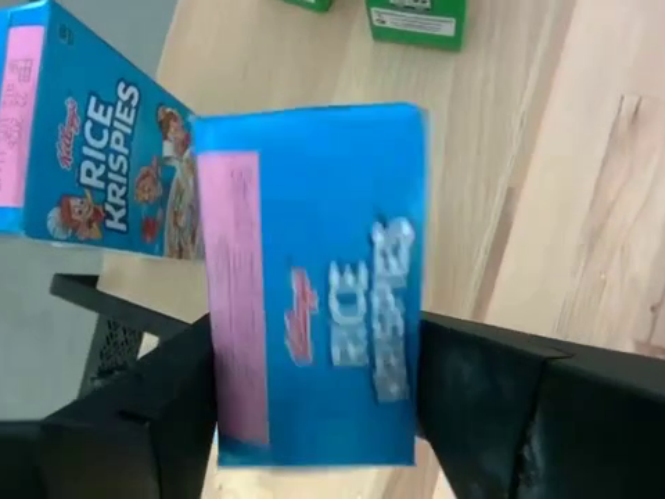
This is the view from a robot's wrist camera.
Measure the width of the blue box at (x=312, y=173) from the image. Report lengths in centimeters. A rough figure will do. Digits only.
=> 4
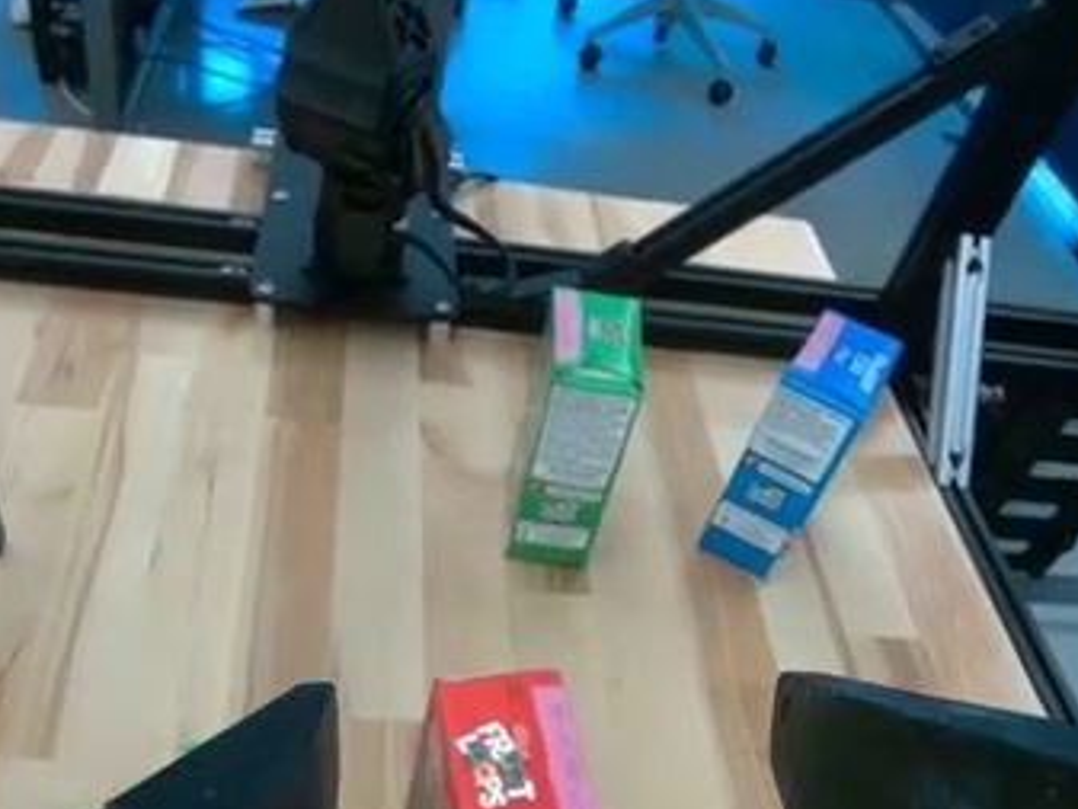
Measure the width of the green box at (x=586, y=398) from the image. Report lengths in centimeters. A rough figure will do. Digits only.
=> 5
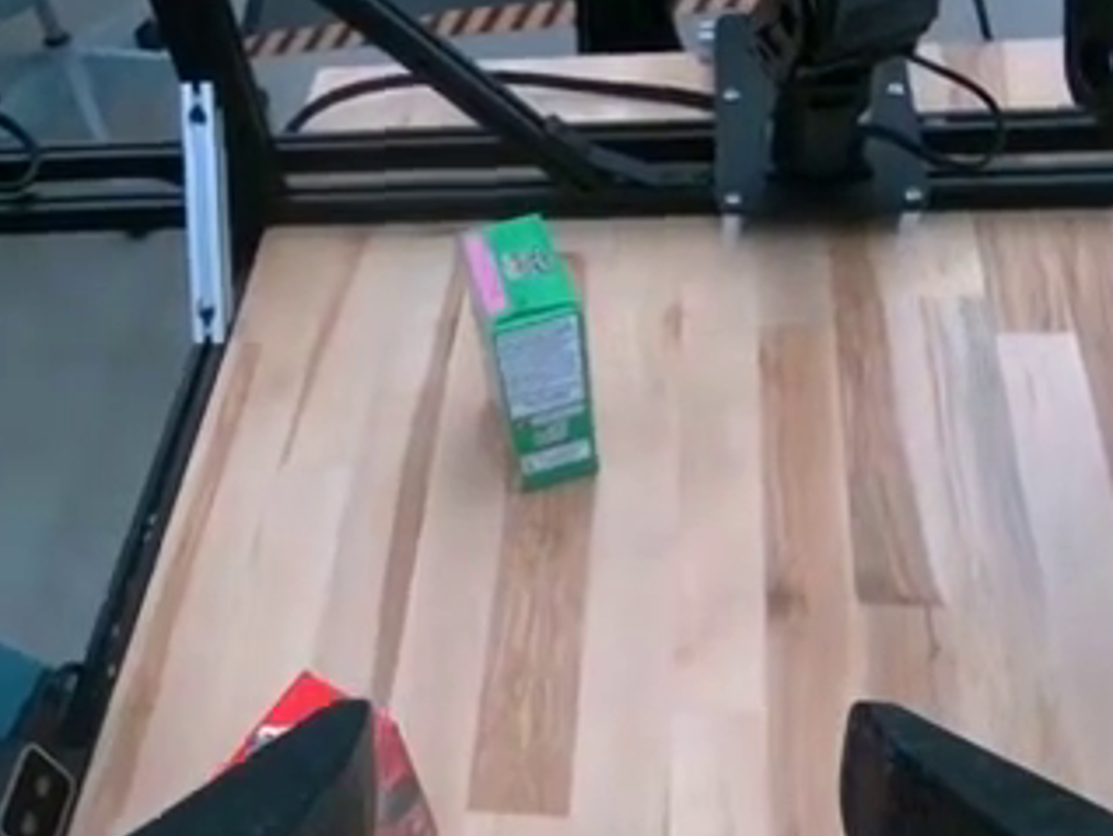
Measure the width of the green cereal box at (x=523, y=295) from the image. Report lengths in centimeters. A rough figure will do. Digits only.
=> 4
